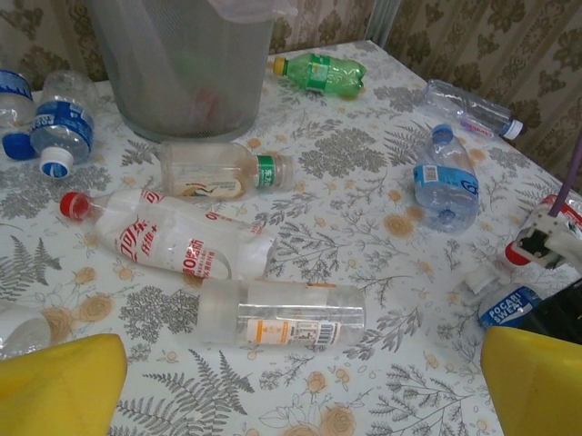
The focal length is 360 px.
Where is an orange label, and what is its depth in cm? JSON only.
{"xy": [293, 331], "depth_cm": 31.4}
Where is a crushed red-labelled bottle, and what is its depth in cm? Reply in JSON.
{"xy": [173, 240], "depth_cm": 35.5}
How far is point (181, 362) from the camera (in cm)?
32.3
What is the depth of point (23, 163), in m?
0.434
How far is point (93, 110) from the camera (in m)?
0.462
